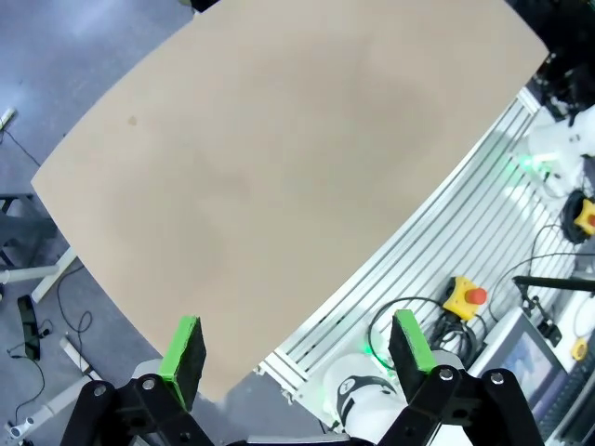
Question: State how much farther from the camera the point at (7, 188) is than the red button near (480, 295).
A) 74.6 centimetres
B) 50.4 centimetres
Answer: A

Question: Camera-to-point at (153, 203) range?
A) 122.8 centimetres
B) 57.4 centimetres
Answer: B

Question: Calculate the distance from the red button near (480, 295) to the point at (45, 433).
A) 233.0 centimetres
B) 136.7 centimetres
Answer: A

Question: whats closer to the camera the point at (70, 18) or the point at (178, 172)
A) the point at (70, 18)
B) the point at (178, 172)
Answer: B

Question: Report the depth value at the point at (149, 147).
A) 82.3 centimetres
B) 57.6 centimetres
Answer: B

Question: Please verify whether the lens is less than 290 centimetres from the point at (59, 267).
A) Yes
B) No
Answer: A

